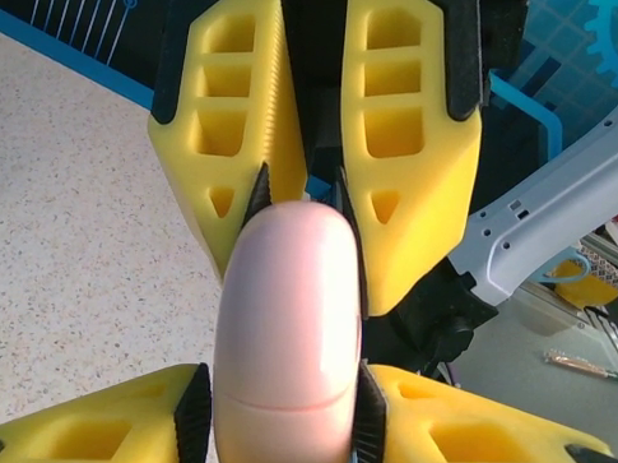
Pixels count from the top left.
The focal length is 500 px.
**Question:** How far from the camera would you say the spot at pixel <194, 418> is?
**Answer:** Its depth is about 2.9 inches.

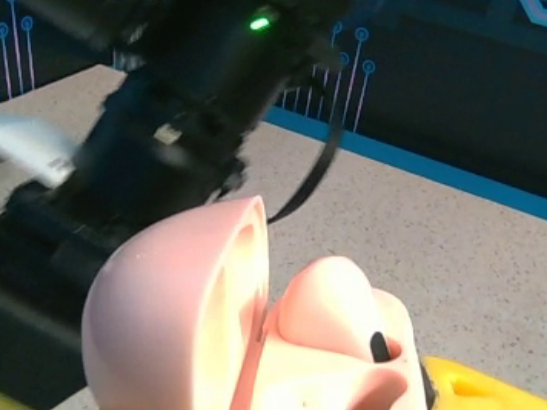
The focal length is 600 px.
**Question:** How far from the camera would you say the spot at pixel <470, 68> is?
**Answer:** Its depth is about 27.7 inches.

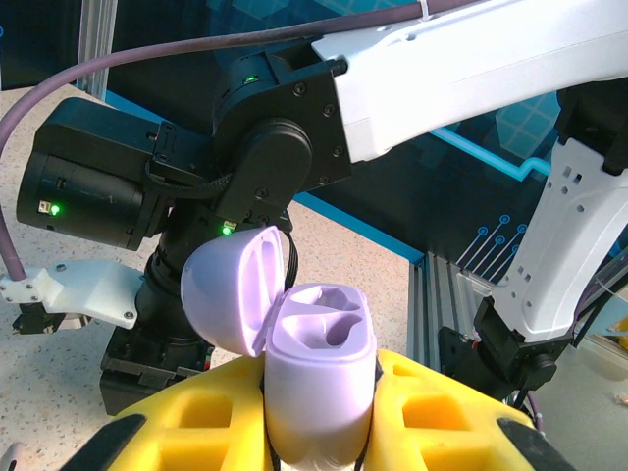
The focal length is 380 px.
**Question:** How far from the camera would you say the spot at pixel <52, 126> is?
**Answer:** Its depth is about 6.8 inches.

